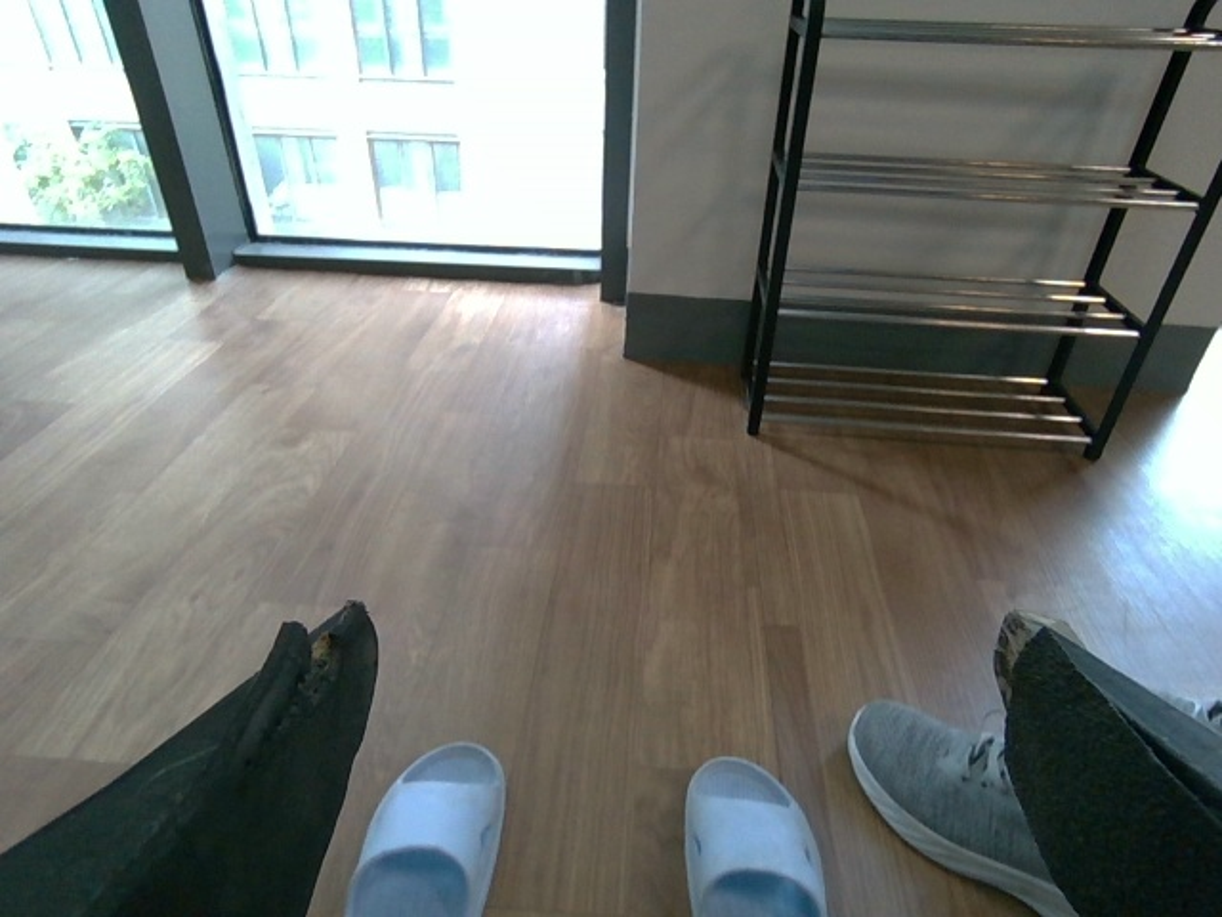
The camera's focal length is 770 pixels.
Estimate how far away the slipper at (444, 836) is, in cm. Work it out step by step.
Physical size ≈ 9.4 cm
Endpoints: (371, 821), (496, 848)
Size in the image = √((496 - 371)² + (848 - 821)²) = 128 px
Distance = focal length · physical size / size in the image = 770 · 9.4 / 128 = 56.5 cm
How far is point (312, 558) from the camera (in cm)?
85.1
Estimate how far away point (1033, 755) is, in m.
0.088
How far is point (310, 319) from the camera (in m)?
1.471
